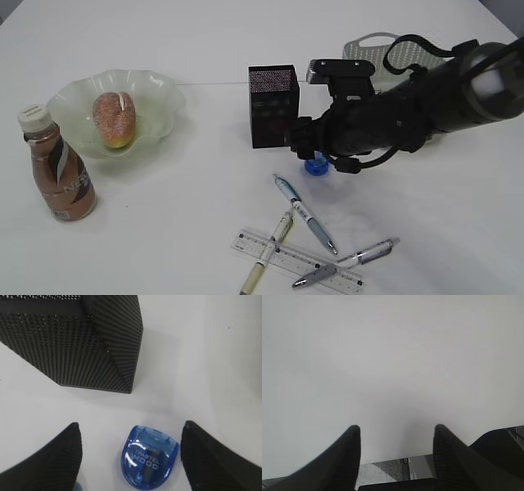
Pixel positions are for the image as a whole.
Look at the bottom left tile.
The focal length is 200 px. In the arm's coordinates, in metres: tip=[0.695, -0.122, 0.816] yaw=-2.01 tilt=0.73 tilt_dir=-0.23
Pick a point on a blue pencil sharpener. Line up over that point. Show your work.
Blue pencil sharpener: at (150, 462)
Where the gripper would land: (136, 430)
Error right in the picture: about 0.009 m
Error up in the picture: about -0.022 m
Picture right, in the arm's axes = (cos(yaw), sin(yaw)) = (cos(-2.01), sin(-2.01)) = (-0.425, -0.905)
Picture up, in the arm's axes = (-sin(yaw), cos(yaw)) = (0.905, -0.425)
Move = error right * picture right + error up * picture up = 0.009 * (-0.425, -0.905) + (-0.022) * (0.905, -0.425) = (-0.024, 0.001) m
Target = tip + move = (0.695, -0.122) + (-0.024, 0.001) = (0.671, -0.121) m
Distance to move = sqrt((-0.024)^2 + 0.001^2) = 0.024 m
Lined up already (within 0.02 m)? 0.024 >= 0.02, so no
